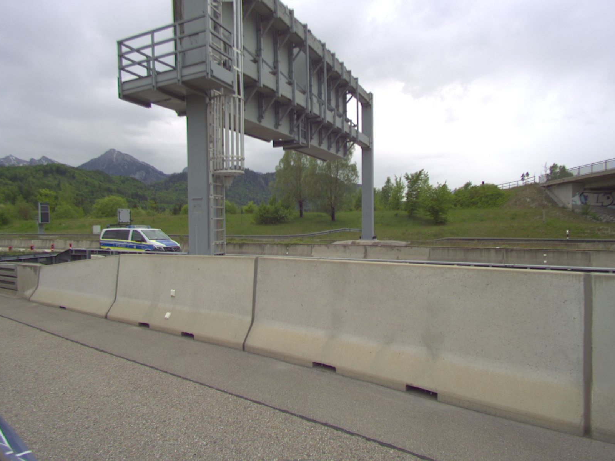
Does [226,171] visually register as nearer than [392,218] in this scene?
Yes

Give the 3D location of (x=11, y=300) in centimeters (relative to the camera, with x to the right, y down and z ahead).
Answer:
(-720, 164, 912)

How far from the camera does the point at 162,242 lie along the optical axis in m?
20.5

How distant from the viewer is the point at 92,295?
24.4ft

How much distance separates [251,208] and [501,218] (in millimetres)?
41651

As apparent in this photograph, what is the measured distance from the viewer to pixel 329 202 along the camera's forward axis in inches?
2027

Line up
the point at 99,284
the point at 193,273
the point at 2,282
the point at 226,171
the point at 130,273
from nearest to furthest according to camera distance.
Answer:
the point at 193,273 < the point at 130,273 < the point at 99,284 < the point at 226,171 < the point at 2,282

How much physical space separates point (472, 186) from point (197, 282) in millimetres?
63188

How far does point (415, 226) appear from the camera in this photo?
50.0 metres

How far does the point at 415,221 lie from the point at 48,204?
66.7 m

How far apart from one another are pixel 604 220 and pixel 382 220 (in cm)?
2593

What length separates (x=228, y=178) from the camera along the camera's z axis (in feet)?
31.6

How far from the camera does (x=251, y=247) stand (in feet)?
84.3

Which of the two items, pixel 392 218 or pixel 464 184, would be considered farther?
pixel 464 184

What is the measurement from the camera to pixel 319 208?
51.1 m

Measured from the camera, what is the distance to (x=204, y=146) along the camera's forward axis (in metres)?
9.33

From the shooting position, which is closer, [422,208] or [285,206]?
[422,208]

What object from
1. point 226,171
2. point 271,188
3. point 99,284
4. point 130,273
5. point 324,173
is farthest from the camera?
point 271,188

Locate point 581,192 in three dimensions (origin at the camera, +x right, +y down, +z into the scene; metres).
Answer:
(36.79, -4.99, 52.63)

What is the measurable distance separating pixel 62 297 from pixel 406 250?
56.3 ft

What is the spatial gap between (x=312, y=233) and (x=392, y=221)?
12.0 metres

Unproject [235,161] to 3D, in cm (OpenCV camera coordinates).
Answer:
(-179, -167, 944)

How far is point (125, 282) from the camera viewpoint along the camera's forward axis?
22.2 ft
